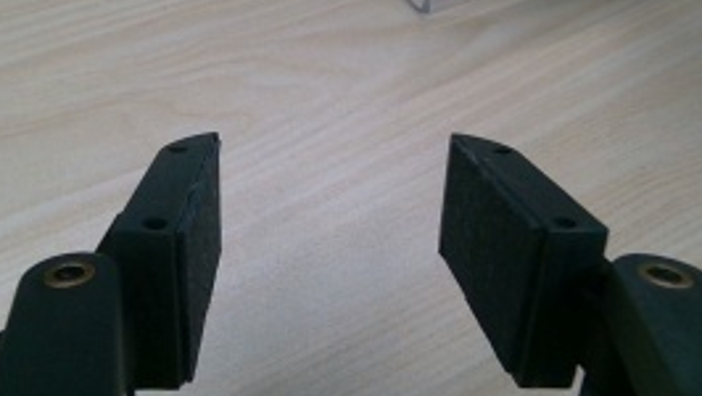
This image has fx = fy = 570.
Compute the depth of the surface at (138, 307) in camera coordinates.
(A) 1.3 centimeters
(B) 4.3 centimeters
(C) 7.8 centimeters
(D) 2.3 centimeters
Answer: C
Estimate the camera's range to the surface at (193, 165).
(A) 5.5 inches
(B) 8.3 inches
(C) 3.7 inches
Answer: C
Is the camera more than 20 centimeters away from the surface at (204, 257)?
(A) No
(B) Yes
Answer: A
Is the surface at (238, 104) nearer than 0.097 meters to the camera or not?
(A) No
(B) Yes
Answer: A
